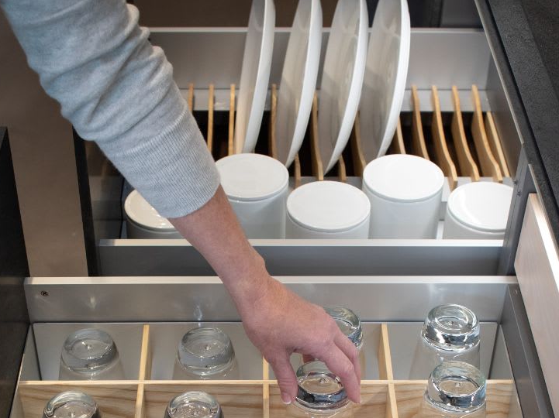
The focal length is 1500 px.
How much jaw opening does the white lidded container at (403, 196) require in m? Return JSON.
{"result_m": 0.09}

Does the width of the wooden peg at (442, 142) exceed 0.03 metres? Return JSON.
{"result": false}

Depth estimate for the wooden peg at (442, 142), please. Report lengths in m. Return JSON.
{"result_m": 1.73}

